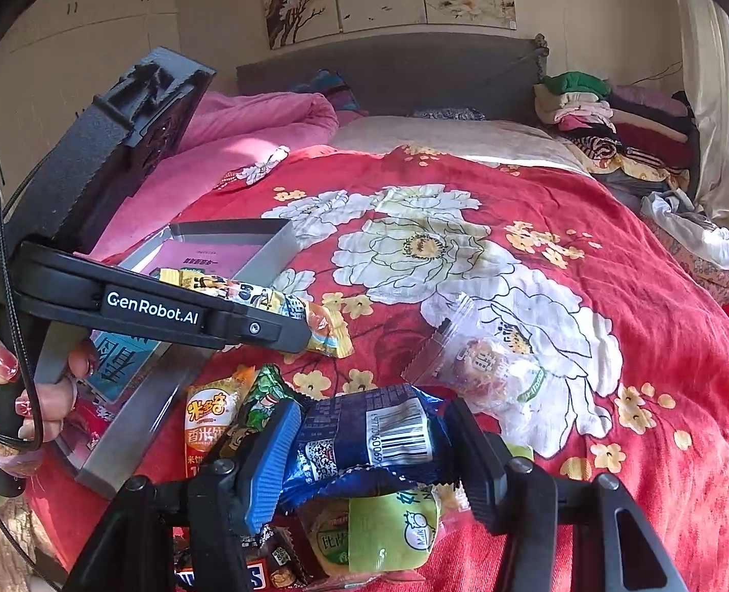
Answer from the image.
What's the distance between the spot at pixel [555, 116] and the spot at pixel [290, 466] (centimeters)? 169 cm
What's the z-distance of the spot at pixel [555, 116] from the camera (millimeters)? 1123 mm
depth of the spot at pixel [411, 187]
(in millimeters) 437 mm
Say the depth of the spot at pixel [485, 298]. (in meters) 0.20 m
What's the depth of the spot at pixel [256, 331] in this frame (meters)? 0.14 m
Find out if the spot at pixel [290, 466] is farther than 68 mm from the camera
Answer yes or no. yes
